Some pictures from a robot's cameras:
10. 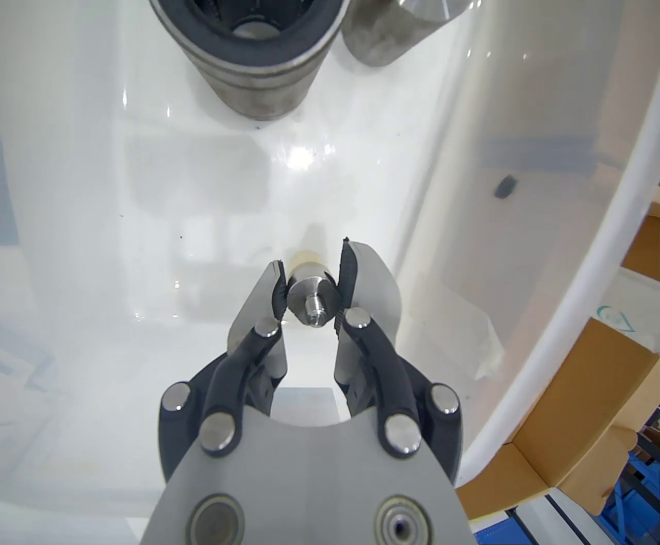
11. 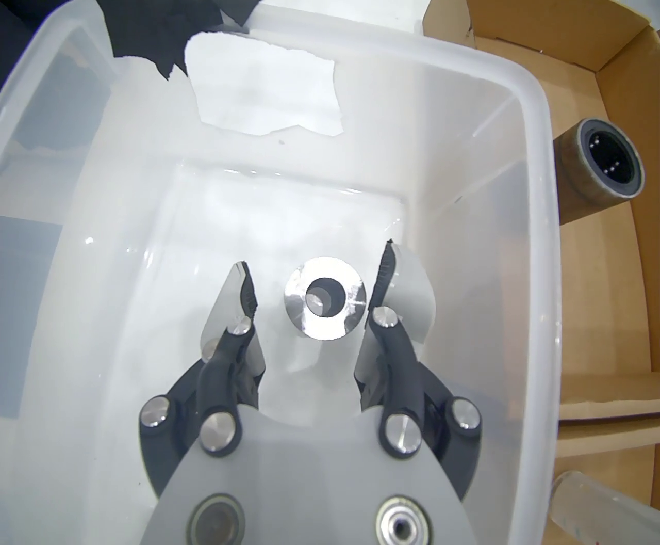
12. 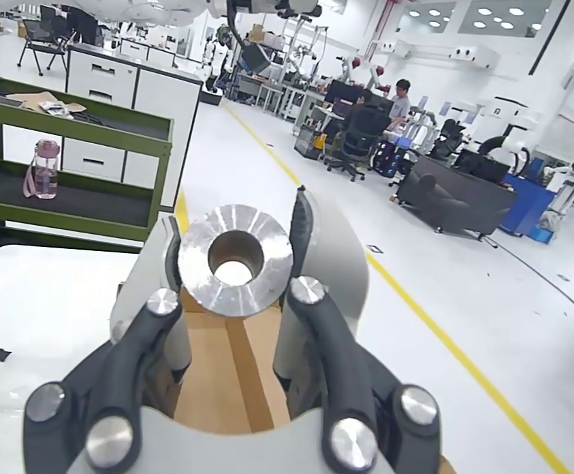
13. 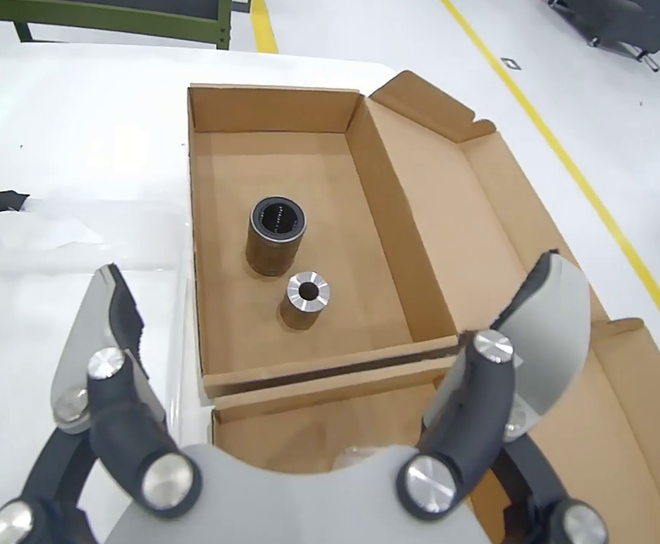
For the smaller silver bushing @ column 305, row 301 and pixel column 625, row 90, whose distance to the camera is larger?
pixel column 625, row 90
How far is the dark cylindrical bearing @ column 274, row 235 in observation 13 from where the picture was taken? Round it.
0.30 m
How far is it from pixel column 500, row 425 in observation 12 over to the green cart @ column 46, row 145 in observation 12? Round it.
2.13 m
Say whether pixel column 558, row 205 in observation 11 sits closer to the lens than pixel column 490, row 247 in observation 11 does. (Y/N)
N
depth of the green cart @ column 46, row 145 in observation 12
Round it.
1.02 m
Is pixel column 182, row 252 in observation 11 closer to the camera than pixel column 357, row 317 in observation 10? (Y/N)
N
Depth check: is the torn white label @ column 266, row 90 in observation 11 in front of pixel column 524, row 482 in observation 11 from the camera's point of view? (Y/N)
N
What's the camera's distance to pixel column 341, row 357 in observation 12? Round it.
0.08 m
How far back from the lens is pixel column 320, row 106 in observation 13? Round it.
0.42 m
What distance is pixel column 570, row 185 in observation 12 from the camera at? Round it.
4.73 m
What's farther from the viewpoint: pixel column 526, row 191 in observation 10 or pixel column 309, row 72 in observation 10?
pixel column 526, row 191 in observation 10
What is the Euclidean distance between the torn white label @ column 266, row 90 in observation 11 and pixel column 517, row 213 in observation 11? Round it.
0.12 m
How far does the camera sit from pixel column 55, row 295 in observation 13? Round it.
0.30 m
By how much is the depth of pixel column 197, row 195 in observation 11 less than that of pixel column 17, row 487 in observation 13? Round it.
0.07 m
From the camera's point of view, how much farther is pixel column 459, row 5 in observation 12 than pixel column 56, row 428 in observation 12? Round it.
5.79 m
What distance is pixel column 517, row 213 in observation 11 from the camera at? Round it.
0.08 m
